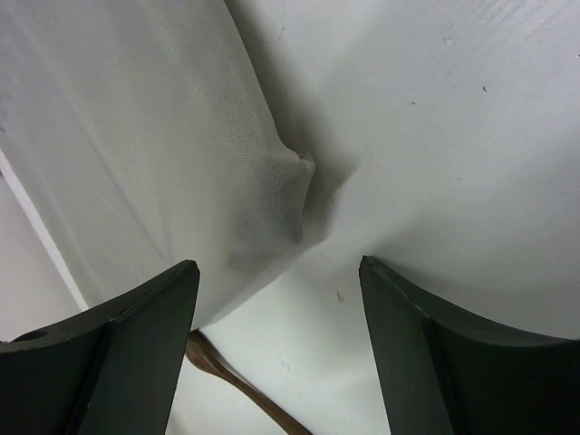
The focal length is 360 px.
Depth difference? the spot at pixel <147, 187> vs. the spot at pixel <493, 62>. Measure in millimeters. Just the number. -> 154
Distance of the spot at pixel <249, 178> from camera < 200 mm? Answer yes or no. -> yes
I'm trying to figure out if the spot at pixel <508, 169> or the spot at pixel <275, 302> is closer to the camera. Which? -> spot at pixel <508, 169>
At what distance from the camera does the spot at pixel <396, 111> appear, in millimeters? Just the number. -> 117
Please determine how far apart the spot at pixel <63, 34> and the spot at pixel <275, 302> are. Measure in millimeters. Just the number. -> 238
